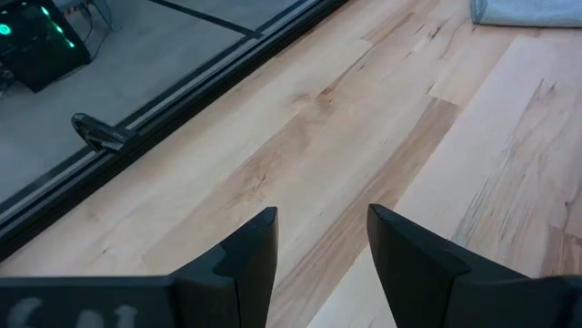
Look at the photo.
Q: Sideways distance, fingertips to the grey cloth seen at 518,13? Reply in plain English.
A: Maybe 25.4 cm right.
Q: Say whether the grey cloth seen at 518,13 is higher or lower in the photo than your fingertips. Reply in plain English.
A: In the photo, the grey cloth seen at 518,13 appears higher than the fingertips.
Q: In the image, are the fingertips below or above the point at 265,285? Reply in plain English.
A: In the image, the fingertips are above the point at 265,285.
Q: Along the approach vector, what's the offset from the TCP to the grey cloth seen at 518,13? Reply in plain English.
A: The grey cloth seen at 518,13: 29.0 cm.
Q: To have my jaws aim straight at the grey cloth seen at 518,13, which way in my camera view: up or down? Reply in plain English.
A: I'd say up.
